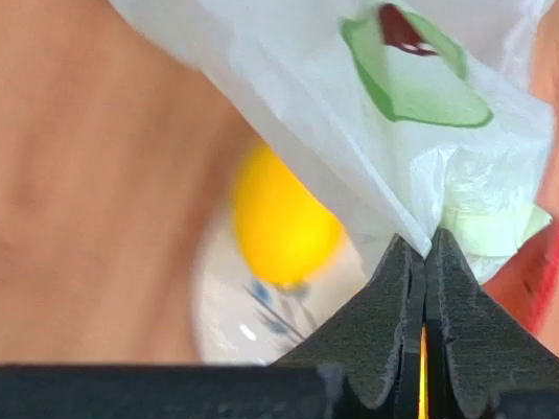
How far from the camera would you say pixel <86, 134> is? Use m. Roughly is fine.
0.44 m.
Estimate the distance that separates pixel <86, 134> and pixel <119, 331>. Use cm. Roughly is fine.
12 cm
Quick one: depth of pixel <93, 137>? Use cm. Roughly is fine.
44 cm or so.
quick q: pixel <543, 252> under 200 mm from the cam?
no
